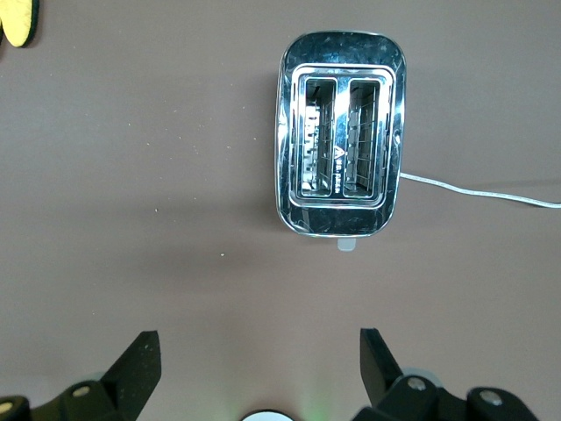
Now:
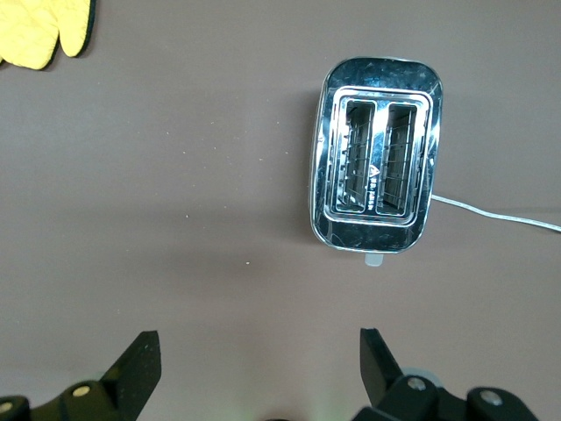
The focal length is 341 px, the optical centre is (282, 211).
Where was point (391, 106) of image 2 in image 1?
[353, 83]
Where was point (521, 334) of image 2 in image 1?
[500, 309]
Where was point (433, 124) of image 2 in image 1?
[397, 100]
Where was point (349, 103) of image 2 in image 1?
[309, 81]
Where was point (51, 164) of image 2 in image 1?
[8, 163]
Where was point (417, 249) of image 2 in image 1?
[390, 230]
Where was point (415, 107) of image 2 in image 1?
[377, 82]
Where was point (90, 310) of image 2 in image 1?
[64, 313]
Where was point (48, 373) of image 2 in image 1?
[25, 380]
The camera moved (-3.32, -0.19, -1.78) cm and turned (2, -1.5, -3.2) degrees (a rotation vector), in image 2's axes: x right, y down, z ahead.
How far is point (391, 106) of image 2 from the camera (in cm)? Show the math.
Same point in image 1: (353, 83)
Lens distortion: small
With the camera's turn undone = (353, 83) rotated by (-2, 1.5, 3.2) degrees = (368, 100)
Parallax in x = 368 - 391 = -23 px
Pixels from centre = 368 - 282 = 86 px
Depth = (focal length × move right - pixels from centre × move ahead) / parallax = (341 × (-3.32) - 86 × (-1.78)) / (-23) = (-1132.12 - (-153.08)) / (-23) = -979.04 / (-23) = 42.6 cm
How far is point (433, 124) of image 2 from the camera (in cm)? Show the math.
Same point in image 1: (397, 100)
Lens distortion: small
With the camera's turn undone = (397, 100) rotated by (-2, 1.5, 3.2) degrees = (411, 119)
Parallax in x = 411 - 433 = -22 px
Pixels from centre = 411 - 282 = 129 px
Depth = (focal length × move right - pixels from centre × move ahead) / parallax = (341 × (-3.32) - 129 × (-1.78)) / (-22) = (-1132.12 - (-229.62)) / (-22) = -902.5 / (-22) = 41.0 cm
